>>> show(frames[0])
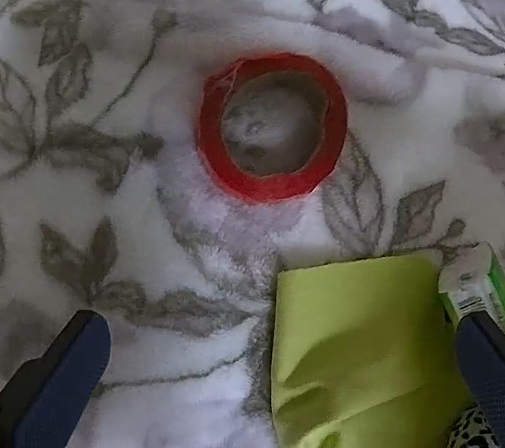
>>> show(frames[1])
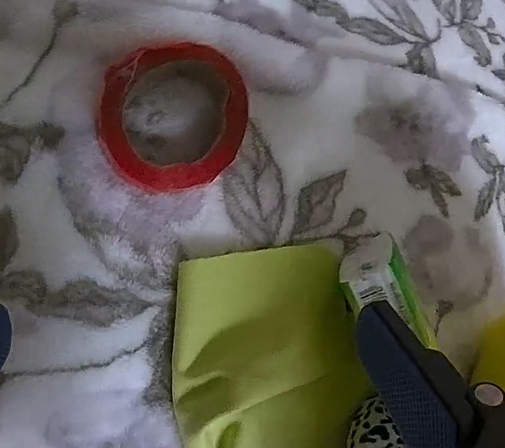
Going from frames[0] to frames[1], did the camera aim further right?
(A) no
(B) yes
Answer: B
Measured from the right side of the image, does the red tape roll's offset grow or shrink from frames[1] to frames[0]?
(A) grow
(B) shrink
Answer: B
